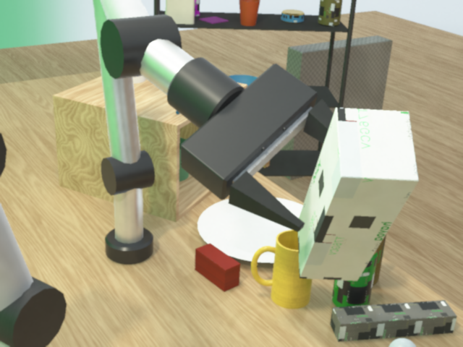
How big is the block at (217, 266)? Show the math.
True span ≈ 9.3 cm
Opposite edges: (195, 251), (239, 282)
Apparent span = √((239 − 195)² + (282 − 251)²) = 54 px
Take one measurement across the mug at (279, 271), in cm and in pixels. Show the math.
True span ≈ 10.7 cm
Opposite edges: (272, 246), (291, 308)
Apparent span = √((291 − 272)² + (308 − 246)²) = 65 px
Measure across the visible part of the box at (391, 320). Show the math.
True span ≈ 19.4 cm
Opposite edges: (330, 325), (455, 315)
Apparent span = √((455 − 330)² + (325 − 315)²) = 125 px
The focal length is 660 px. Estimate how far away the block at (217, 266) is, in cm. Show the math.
Depth = focal length × true span / apparent span = 660 × 9.3 / 54 = 113.7 cm
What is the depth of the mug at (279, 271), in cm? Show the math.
Depth = focal length × true span / apparent span = 660 × 10.7 / 65 = 108.6 cm
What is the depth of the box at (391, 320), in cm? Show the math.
Depth = focal length × true span / apparent span = 660 × 19.4 / 125 = 102.4 cm
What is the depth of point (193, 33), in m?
5.775
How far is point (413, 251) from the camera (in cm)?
269.8
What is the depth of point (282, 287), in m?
1.063
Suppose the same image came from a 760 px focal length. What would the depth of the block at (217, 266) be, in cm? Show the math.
Depth = focal length × true span / apparent span = 760 × 9.3 / 54 = 130.9 cm
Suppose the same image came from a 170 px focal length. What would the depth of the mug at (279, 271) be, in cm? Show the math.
Depth = focal length × true span / apparent span = 170 × 10.7 / 65 = 28.0 cm
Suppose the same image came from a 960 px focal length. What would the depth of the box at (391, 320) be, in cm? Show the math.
Depth = focal length × true span / apparent span = 960 × 19.4 / 125 = 149.0 cm
